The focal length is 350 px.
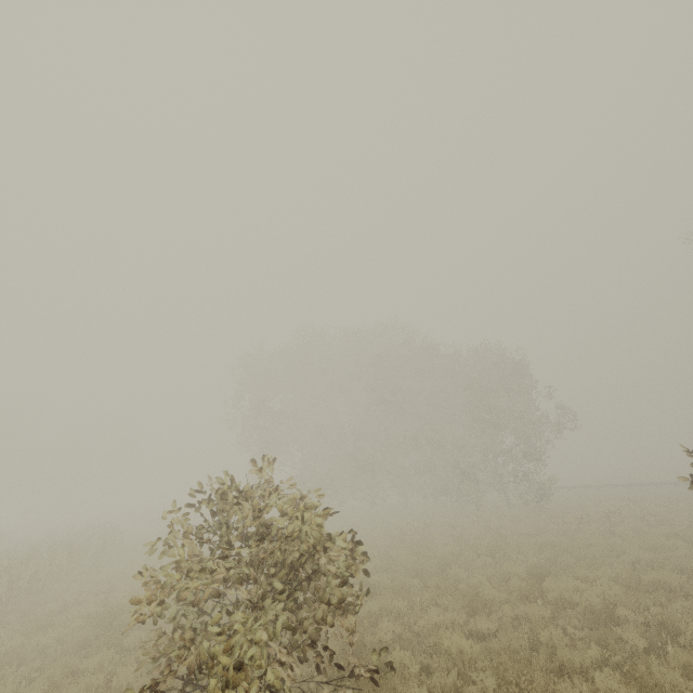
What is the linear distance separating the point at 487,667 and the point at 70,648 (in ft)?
30.0

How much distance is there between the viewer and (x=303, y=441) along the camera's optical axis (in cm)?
3328

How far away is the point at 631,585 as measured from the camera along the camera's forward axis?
894 cm

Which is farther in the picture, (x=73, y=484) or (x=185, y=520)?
(x=73, y=484)

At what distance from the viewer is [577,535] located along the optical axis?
14938mm

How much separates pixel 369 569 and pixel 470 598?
4787 mm

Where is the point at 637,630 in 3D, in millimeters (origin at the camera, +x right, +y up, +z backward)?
(5785, -5656, -6895)

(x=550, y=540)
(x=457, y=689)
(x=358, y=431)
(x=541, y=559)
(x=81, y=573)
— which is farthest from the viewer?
(x=358, y=431)

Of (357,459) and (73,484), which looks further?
(73,484)

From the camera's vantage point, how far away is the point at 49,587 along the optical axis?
13.1 meters

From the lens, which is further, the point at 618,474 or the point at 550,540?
the point at 618,474

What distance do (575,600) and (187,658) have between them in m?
8.64

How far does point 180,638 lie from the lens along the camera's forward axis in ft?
13.6

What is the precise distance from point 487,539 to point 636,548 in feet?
17.4

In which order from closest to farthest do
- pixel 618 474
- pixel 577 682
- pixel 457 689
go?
pixel 577 682 < pixel 457 689 < pixel 618 474

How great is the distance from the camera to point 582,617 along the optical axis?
7703 millimetres

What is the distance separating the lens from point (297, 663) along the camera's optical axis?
6805 millimetres

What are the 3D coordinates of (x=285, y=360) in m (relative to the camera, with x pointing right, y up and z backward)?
(-5.97, -1.32, -33.81)

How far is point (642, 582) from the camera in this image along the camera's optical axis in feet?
30.2

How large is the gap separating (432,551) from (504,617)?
7591 millimetres

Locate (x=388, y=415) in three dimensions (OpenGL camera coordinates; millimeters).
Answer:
(3728, -6148, -30984)
